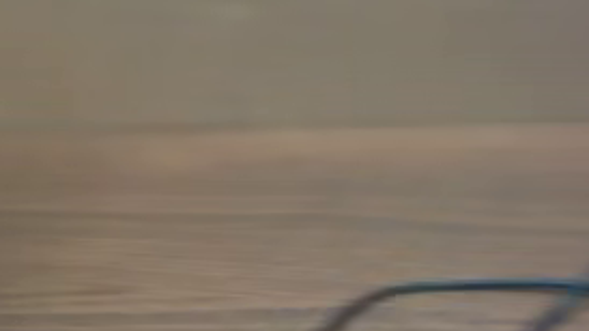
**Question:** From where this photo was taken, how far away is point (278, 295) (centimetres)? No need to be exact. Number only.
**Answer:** 43

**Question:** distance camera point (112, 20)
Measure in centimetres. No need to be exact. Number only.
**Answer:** 64

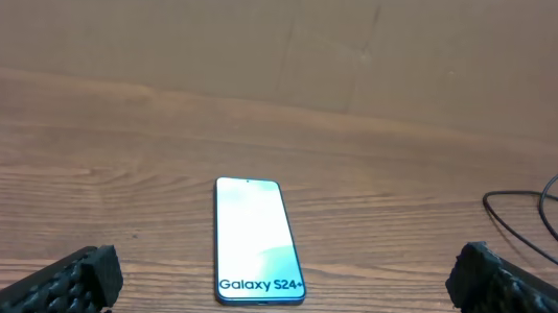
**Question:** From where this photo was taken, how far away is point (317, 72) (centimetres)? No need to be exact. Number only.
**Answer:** 62

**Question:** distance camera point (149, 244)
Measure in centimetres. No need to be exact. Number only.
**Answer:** 30

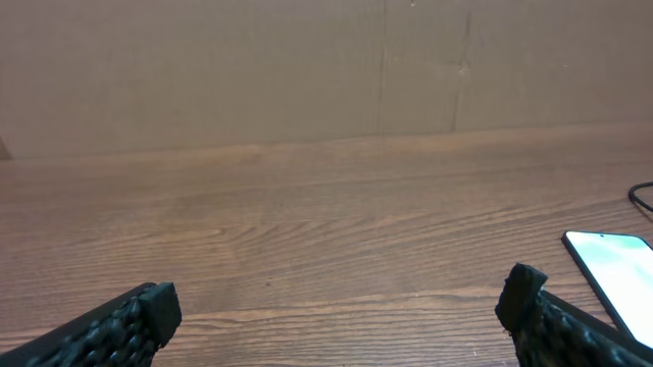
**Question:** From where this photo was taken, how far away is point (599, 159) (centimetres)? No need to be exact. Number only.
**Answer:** 52

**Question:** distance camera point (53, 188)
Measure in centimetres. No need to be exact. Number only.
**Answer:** 49

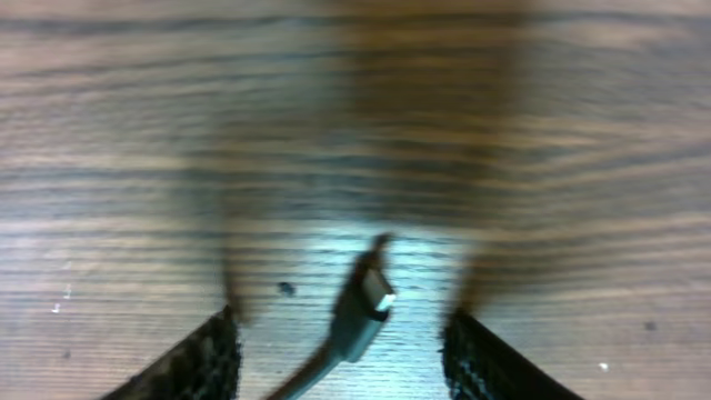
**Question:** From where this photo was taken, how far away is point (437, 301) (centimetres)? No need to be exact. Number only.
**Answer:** 9

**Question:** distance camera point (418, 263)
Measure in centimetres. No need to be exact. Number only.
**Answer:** 9

